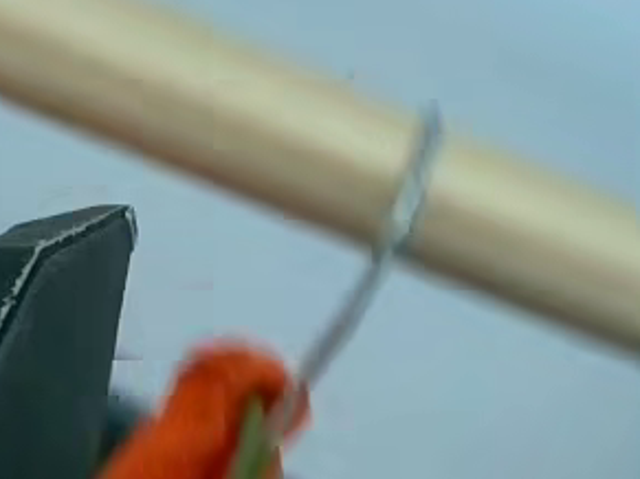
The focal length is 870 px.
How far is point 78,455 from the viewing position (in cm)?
8.4

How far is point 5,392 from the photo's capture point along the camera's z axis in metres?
0.068

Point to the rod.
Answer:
(93, 86)

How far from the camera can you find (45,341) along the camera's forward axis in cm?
7.5

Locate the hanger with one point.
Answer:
(390, 229)

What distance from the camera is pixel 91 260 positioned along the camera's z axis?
0.090 meters

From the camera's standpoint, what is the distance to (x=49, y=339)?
0.076 meters
